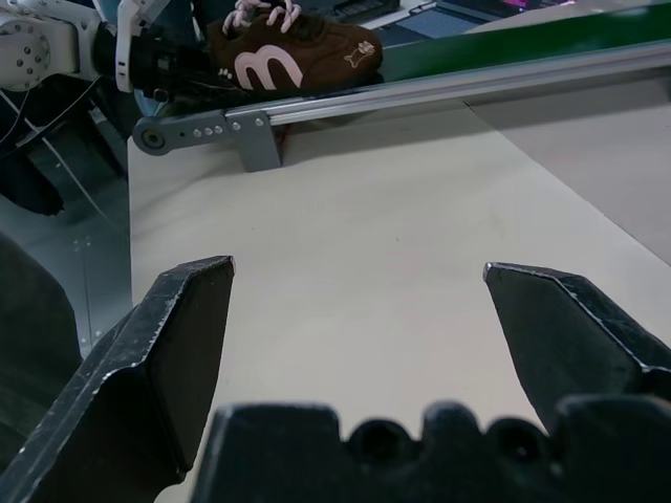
measured depth of the point at <156, 178>	19 inches
measured depth of the point at <278, 95>	16 inches
measured depth of the point at <535, 172>	16 inches
measured depth of the point at <150, 61>	15 inches
measured depth of the point at <109, 26>	15 inches
measured depth of the point at <139, 200>	18 inches
